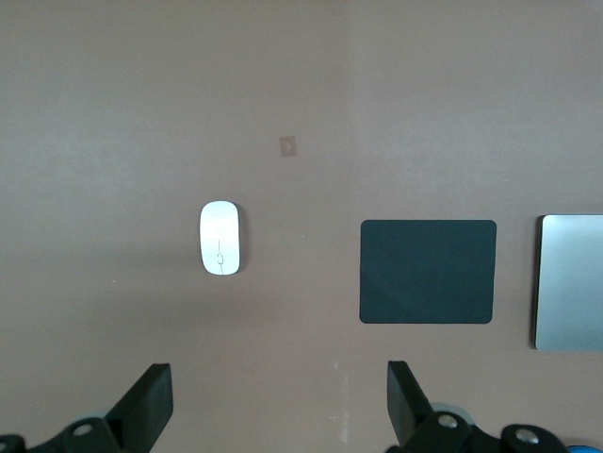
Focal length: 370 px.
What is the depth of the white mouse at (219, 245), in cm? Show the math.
Actual span ~ 11.4 cm
Edge pixels: (218, 201), (220, 274)
Span in pixels = sqrt((220 - 218)**2 + (274 - 201)**2) = 73 px
Distance = focal length * actual span / span in pixels = 370 * 11.4 / 73 = 57.8 cm
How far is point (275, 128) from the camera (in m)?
0.547
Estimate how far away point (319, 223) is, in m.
0.562
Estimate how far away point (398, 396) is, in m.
0.132
